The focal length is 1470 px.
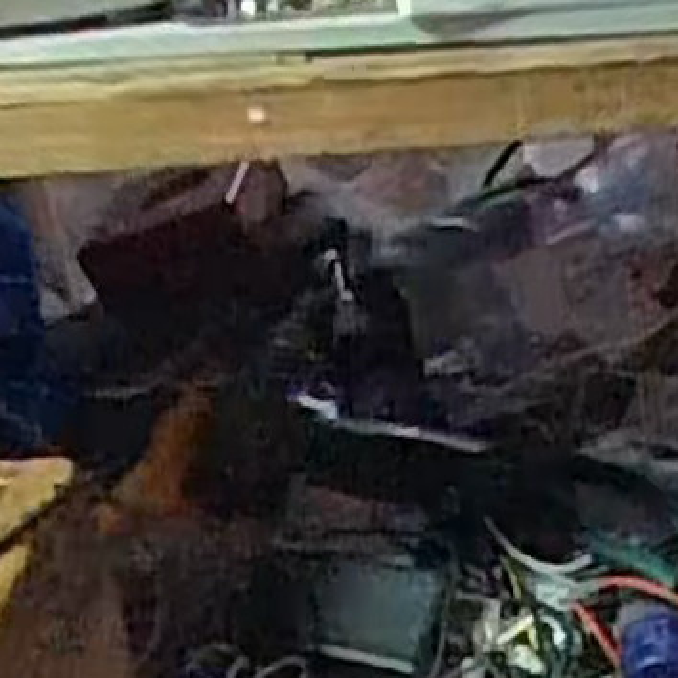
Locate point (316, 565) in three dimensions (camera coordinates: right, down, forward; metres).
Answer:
(-0.012, 0.129, 0.840)

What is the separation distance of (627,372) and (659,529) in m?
0.117

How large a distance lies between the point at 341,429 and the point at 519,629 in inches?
6.33

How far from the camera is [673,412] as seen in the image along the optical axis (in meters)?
0.855

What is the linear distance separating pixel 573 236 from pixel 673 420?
0.159m

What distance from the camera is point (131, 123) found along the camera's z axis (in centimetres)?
55.9

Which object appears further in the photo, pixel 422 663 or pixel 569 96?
pixel 422 663

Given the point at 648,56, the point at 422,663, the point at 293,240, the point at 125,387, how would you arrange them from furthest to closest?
the point at 293,240, the point at 125,387, the point at 422,663, the point at 648,56

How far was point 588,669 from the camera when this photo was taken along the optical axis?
79.7 centimetres

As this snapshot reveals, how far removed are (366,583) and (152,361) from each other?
193 millimetres

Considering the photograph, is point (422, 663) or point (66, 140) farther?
point (422, 663)

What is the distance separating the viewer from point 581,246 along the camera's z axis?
94.9 centimetres

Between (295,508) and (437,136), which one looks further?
(295,508)

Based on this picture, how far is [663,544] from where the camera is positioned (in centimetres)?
80.0

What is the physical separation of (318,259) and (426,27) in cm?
46.0

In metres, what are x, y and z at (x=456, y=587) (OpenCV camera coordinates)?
(0.067, 0.142, 0.839)

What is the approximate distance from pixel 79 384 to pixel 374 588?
8.74 inches

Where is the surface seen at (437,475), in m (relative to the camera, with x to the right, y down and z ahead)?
(0.058, 0.081, 0.869)

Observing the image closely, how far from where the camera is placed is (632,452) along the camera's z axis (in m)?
0.861

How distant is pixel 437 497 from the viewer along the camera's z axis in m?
0.866

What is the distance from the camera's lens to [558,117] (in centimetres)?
55.1

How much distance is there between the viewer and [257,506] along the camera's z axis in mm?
857

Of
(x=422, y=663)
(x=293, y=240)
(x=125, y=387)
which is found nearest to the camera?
(x=422, y=663)
